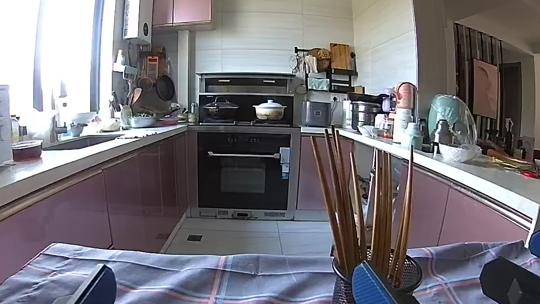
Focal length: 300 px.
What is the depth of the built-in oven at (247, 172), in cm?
250.4
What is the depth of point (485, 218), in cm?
63.7
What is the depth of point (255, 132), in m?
2.359
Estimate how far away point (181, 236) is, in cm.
220.9
